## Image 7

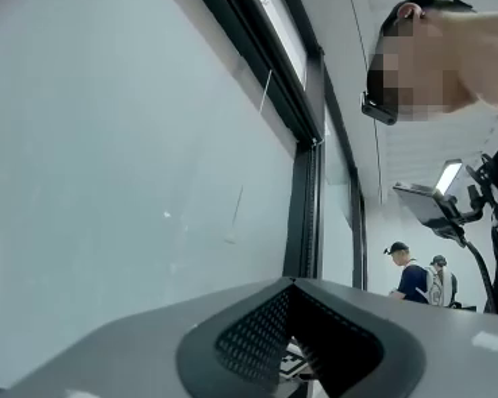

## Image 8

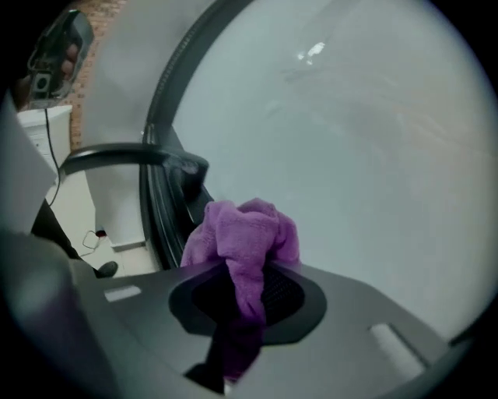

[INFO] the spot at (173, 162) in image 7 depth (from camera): 33.5 cm
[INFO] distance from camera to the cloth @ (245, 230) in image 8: 8.1 cm
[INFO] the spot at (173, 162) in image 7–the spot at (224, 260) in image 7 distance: 22.2 cm
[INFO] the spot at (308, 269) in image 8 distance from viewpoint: 6.8 cm
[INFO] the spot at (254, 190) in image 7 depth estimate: 52.8 cm
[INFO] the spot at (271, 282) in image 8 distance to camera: 7.5 cm
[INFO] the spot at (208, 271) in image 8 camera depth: 6.7 cm
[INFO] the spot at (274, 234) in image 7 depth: 61.2 cm
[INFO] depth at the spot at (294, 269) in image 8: 7.0 cm
